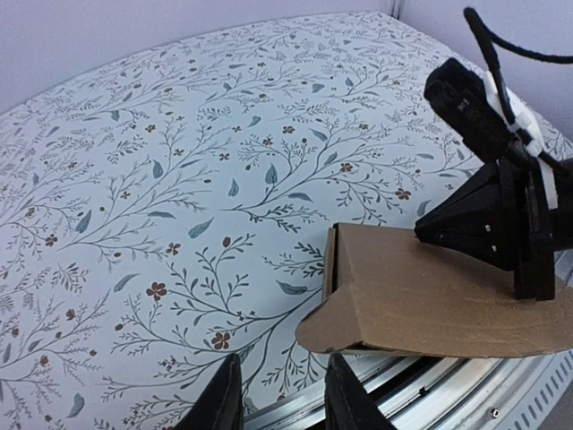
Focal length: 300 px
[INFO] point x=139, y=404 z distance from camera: 7.7 in.
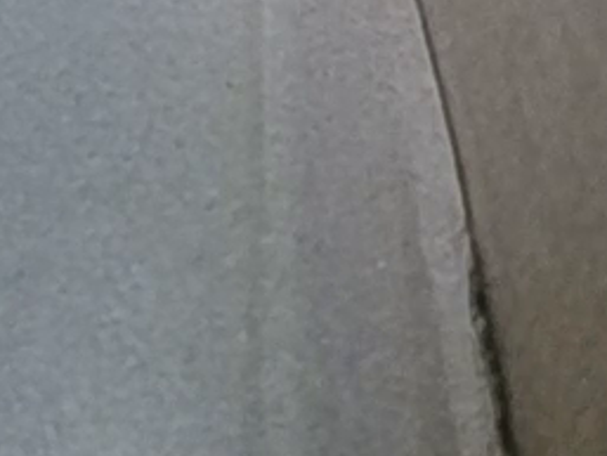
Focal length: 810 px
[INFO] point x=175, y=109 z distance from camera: 2.9 in.
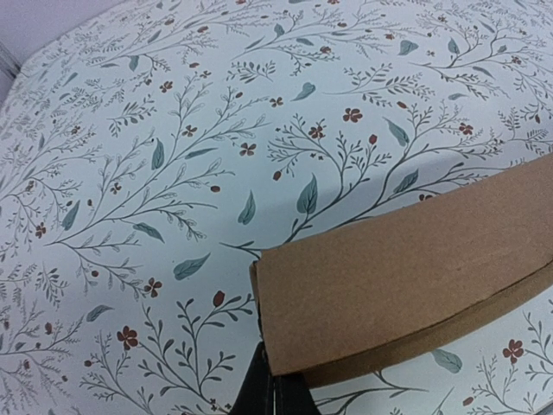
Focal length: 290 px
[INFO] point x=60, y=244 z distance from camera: 9.2 in.
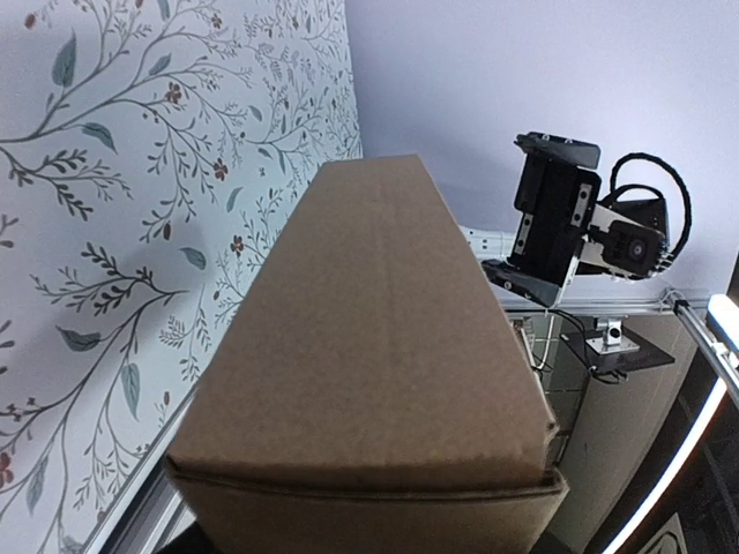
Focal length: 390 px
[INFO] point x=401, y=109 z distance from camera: 28.2 in.
